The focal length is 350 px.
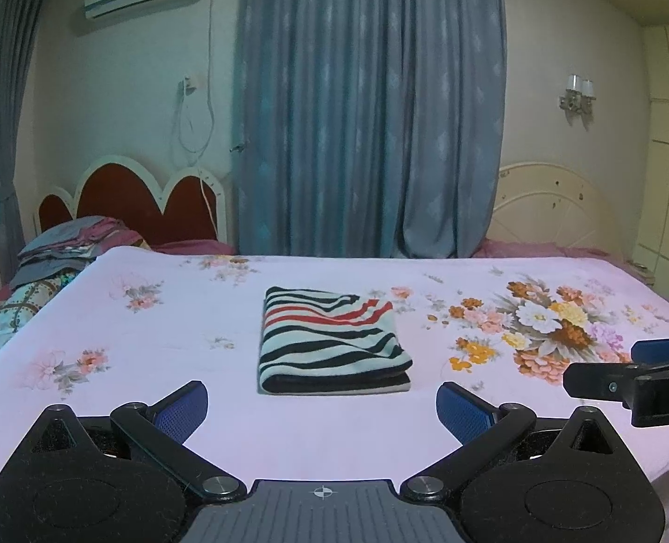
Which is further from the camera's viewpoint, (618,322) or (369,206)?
(369,206)

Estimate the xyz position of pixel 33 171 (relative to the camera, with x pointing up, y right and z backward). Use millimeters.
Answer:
(760, -2073, -1689)

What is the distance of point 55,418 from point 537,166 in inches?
100.93

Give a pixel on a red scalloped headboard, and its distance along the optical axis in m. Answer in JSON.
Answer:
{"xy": [136, 196], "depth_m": 1.857}

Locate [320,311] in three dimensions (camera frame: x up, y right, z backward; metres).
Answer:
(-0.073, -0.025, -0.644)

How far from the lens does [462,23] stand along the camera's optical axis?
1618 mm

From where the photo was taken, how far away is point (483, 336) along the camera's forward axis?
0.658m

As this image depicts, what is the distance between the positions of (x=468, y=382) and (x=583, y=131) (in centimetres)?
252.0

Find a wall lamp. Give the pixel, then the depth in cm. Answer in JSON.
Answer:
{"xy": [577, 94], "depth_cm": 178.0}

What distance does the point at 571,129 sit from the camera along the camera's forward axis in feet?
6.428

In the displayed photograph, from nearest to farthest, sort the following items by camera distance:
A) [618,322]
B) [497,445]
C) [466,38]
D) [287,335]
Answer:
[497,445], [287,335], [618,322], [466,38]

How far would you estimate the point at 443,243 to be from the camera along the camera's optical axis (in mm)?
2022

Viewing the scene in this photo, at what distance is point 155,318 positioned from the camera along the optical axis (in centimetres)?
65.0

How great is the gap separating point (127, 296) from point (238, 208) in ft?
4.271

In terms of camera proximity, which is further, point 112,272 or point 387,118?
point 387,118

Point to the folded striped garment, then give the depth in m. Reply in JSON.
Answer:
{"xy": [330, 339], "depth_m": 0.557}

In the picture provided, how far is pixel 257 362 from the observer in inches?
21.76

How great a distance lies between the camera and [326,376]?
49.3 centimetres

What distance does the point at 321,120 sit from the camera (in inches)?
71.22

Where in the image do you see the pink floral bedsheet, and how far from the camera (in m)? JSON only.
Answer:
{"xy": [160, 351], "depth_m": 0.550}

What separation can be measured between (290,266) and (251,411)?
55.4 centimetres
